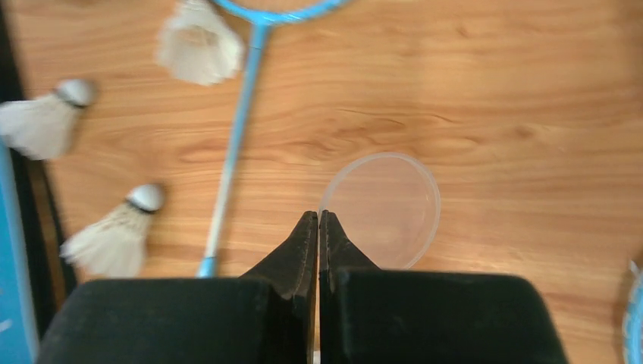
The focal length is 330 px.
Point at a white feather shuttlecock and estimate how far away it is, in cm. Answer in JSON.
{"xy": [199, 53], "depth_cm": 27.6}
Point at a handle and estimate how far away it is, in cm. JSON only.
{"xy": [260, 34], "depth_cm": 27.1}
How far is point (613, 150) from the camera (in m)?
0.205
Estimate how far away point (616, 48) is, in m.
0.203
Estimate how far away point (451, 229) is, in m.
0.235
